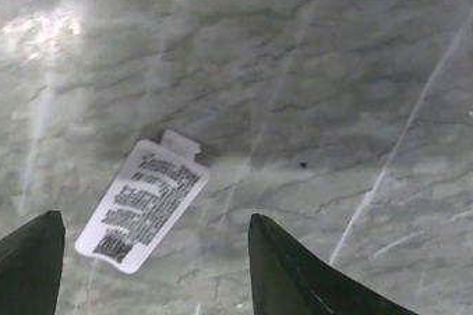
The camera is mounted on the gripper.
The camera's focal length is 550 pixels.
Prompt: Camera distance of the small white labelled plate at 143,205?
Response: I'd say 17.9 cm.

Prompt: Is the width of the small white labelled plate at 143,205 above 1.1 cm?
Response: yes

